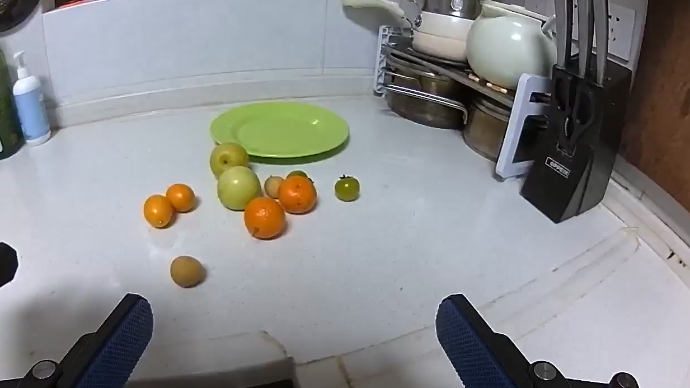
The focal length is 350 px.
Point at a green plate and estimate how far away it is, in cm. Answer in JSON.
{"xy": [276, 130], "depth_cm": 57.4}
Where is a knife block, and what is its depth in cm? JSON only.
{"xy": [564, 183], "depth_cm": 36.0}
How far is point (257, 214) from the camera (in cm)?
33.1
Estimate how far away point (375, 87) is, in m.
0.757
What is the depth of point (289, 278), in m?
0.305
